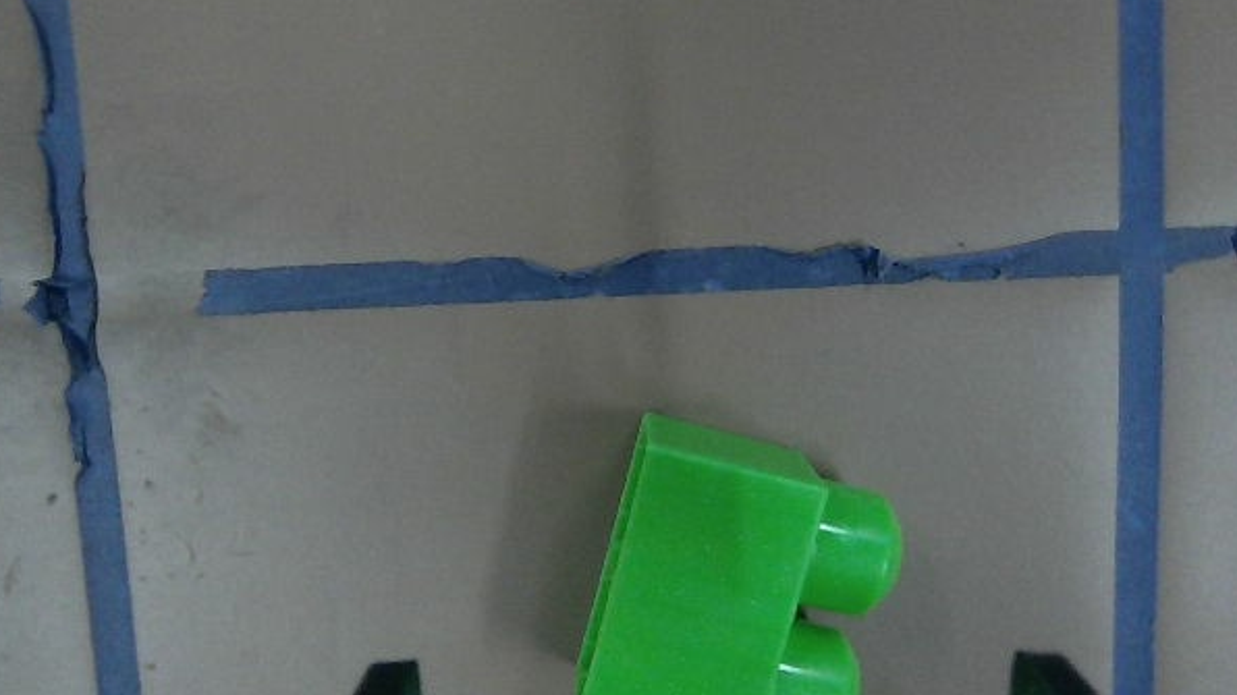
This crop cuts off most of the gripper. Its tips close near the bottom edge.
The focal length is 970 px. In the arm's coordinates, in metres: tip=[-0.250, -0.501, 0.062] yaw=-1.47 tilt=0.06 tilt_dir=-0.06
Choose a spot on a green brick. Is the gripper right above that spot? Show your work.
Green brick: at (727, 613)
Spot straight below the gripper: (698, 616)
Error right in the image ~ 0.006 m
Error up in the image ~ 0.000 m
Image right, in the arm's axes = (cos(yaw), sin(yaw)) = (cos(-1.47), sin(-1.47)) = (0.101, -0.995)
Image up, in the arm's axes = (-sin(yaw), cos(yaw)) = (0.995, 0.101)
Move = error right * image right + error up * image up = 0.006 * (0.101, -0.995) + 0.000 * (0.995, 0.101) = (0.001, -0.006) m
Goal = tip + move = (-0.250, -0.501) + (0.001, -0.006) = (-0.249, -0.507) m
Length of the move = sqrt(0.001**2 + (-0.006)**2) = 0.006 m
Lined up (within 0.02 m)? 0.006 < 0.02, so yes
